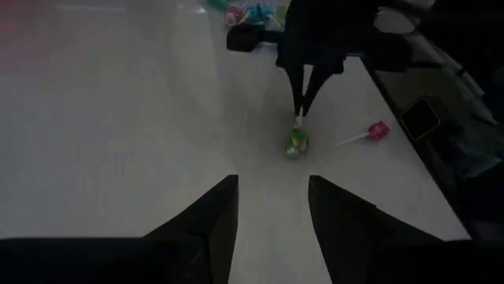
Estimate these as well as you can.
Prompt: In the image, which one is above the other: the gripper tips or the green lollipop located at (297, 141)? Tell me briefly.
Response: In the image, the green lollipop located at (297, 141) is above the gripper tips.

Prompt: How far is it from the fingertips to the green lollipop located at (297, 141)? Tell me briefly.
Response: I'd put it at 0.18 m.

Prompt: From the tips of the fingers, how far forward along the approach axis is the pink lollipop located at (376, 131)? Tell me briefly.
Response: Roughly 0.21 m.

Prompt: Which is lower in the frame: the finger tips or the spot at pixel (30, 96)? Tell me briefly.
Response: The finger tips are lower in the frame.

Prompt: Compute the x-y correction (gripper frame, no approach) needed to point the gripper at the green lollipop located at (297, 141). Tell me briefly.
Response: You'd move 0.04 m to the right and 0.04 m down.

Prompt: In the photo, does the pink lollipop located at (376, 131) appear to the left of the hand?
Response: no

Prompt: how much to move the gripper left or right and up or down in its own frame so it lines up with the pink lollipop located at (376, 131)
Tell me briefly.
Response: Move 0.14 m to the right and 0.04 m down.

